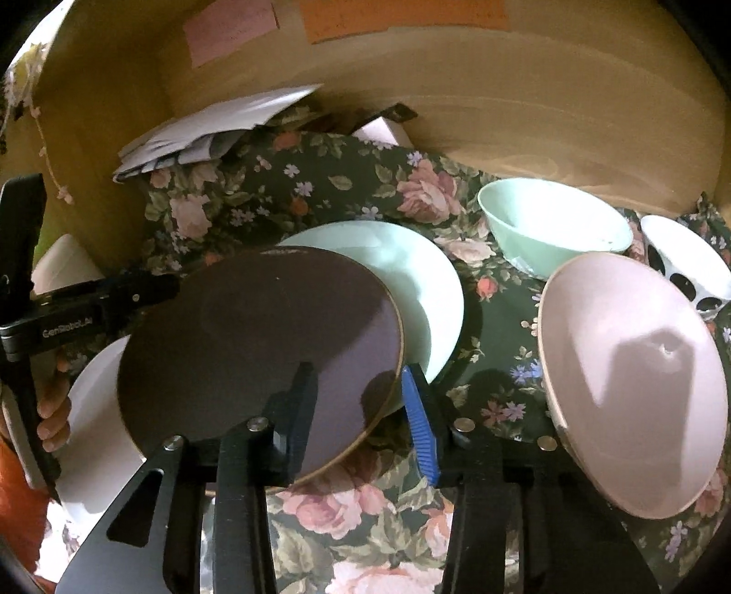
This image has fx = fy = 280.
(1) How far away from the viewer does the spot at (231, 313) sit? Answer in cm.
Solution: About 19 centimeters from the camera.
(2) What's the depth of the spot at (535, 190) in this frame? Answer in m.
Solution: About 0.23 meters from the camera.
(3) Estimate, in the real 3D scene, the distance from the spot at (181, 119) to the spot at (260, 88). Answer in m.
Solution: It's about 0.11 meters.
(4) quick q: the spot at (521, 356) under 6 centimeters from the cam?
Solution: No
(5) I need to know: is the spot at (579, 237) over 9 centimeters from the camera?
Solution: Yes
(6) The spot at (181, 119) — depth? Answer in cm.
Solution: About 25 centimeters.
